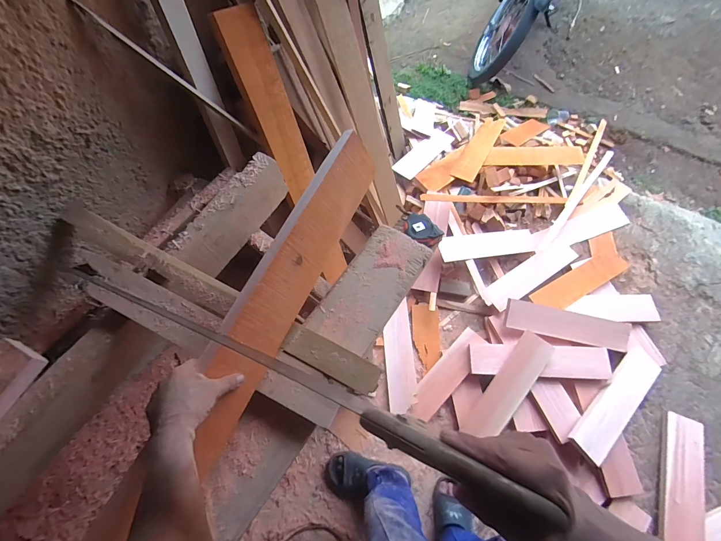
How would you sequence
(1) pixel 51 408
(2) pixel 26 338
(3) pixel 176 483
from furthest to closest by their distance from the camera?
1. (2) pixel 26 338
2. (1) pixel 51 408
3. (3) pixel 176 483

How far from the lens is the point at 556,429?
1.12m

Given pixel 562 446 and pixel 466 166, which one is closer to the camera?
pixel 562 446

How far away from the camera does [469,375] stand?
124.1 cm

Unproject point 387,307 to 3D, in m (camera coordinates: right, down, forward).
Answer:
(0.056, 0.077, 0.691)

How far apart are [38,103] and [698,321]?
2160 millimetres

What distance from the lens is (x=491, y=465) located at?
26.5 centimetres

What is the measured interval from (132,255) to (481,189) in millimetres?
1315

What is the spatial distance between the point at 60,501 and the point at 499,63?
2.52m

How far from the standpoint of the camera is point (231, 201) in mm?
788

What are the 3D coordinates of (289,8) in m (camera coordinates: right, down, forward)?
(-0.176, -0.651, 0.829)

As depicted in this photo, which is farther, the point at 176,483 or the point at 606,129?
the point at 606,129

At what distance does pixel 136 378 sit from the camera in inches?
46.64

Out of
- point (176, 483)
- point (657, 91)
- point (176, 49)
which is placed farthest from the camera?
point (657, 91)

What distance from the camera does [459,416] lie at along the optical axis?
121.1cm

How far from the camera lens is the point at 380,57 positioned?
3.940 feet

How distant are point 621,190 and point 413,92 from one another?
122.8cm

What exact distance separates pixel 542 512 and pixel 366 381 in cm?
37.8

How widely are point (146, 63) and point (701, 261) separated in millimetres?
2091

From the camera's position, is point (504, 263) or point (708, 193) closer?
point (504, 263)

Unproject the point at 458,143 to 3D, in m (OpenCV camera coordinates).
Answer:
(0.493, -0.640, 1.672)

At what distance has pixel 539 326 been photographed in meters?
1.25

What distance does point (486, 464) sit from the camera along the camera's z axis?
266 mm
